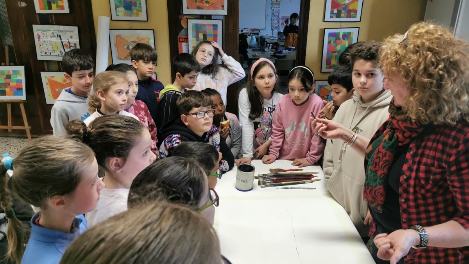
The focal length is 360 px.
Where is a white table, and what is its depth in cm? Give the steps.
Pixel: (285, 223)
Edges: (216, 209), (364, 244)
Apparent span = √((364 - 216)² + (244 - 209)²) = 152 px
Physical span ≈ 58.7 cm
Distance = focal length · physical span / apparent span = 360 · 58.7 / 152 = 139.0 cm
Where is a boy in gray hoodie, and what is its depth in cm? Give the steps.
Pixel: (364, 125)
Edges: (359, 234), (371, 41)
Apparent span = √((371 - 359)² + (234 - 41)²) = 193 px
Physical span ≈ 80.6 cm
Distance = focal length · physical span / apparent span = 360 · 80.6 / 193 = 150.3 cm
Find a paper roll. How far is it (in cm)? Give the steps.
Pixel: (102, 44)
Edges: (100, 72), (103, 16)
Apparent span = √((103 - 100)² + (72 - 16)²) = 56 px
Physical span ≈ 45.6 cm
Distance = focal length · physical span / apparent span = 360 · 45.6 / 56 = 293.1 cm
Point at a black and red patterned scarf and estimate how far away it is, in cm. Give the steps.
Pixel: (386, 153)
Edges: (368, 204), (404, 113)
Apparent span = √((404 - 368)² + (204 - 113)²) = 98 px
Physical span ≈ 33.9 cm
Distance = focal length · physical span / apparent span = 360 · 33.9 / 98 = 124.5 cm
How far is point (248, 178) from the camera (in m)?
1.610
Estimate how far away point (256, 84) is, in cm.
224.1
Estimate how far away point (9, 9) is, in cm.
316.0
